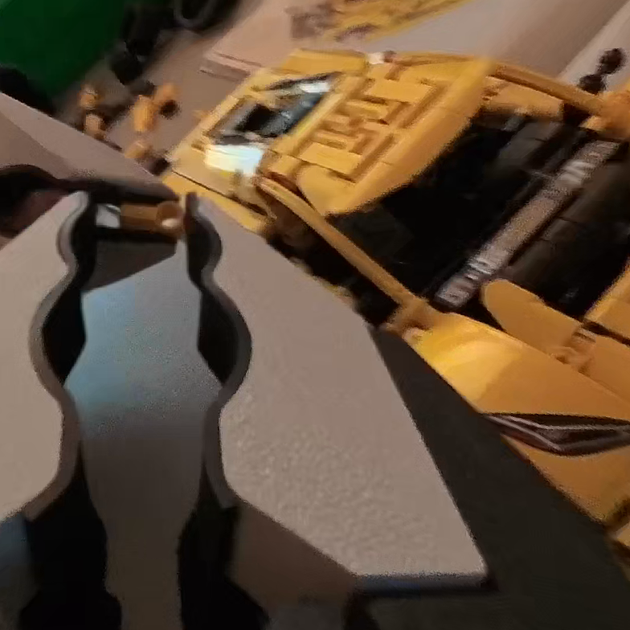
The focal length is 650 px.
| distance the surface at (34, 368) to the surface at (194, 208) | 54 millimetres |
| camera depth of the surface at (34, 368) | 81 millimetres |
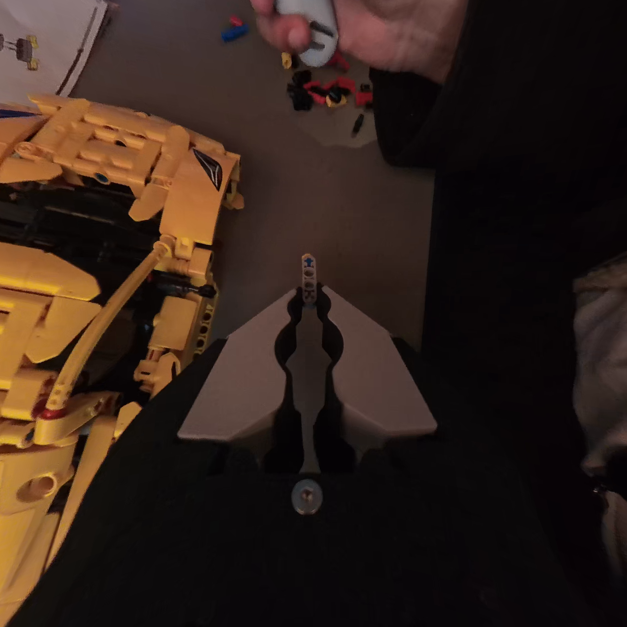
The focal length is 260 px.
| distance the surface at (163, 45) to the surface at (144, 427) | 279 millimetres |
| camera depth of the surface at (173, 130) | 146 millimetres |
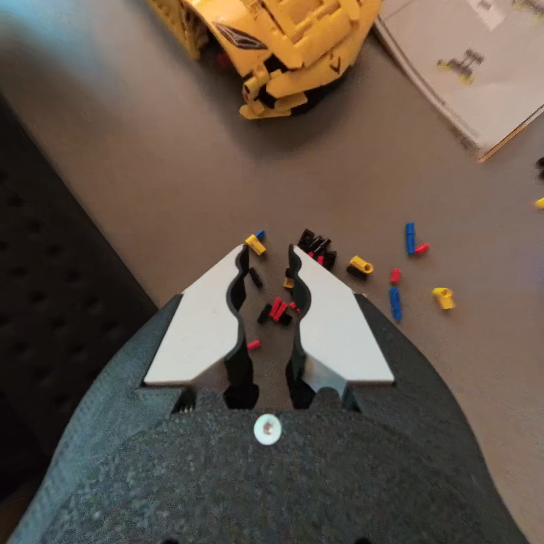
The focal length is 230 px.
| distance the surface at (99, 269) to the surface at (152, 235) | 42 millimetres |
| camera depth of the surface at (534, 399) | 174 millimetres |
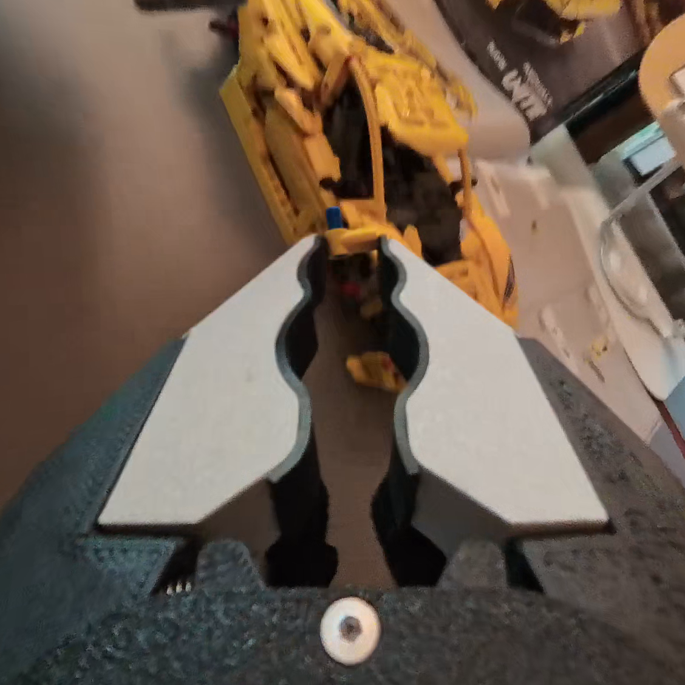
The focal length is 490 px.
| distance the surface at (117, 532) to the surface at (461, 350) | 61 millimetres |
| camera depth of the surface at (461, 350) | 91 millimetres |
